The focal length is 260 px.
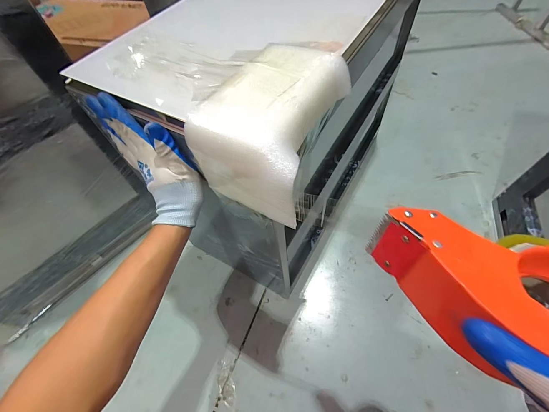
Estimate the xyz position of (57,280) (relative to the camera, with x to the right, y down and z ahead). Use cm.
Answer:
(-61.9, 21.4, 73.8)

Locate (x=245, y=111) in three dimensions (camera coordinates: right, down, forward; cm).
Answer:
(-3.0, -9.8, 26.8)

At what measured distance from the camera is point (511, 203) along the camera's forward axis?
2.462ft

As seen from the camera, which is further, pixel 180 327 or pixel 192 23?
pixel 180 327

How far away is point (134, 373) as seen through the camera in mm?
643

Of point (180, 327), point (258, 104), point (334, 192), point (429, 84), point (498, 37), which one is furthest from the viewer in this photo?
point (498, 37)

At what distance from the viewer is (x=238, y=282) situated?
2.496 feet

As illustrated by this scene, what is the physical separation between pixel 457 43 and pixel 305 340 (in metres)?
1.603

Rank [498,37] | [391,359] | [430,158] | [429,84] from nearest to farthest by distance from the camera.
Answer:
1. [391,359]
2. [430,158]
3. [429,84]
4. [498,37]

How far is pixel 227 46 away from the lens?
361mm

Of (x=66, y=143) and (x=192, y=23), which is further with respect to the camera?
(x=66, y=143)

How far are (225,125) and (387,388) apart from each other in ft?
2.246

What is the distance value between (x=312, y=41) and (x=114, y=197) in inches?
27.90

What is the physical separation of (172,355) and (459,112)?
1.337 meters

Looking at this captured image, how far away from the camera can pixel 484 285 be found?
0.183 meters

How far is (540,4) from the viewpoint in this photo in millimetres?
1478

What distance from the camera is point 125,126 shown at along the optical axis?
1.060 ft

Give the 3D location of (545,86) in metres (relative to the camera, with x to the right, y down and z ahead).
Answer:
(1.090, -0.483, 1.041)

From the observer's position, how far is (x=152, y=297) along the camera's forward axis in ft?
1.075

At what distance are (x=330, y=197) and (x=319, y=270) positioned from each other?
0.226 m

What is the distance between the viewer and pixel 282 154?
0.250m

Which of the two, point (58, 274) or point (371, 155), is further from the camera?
point (371, 155)

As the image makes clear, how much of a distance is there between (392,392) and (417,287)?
0.542 meters
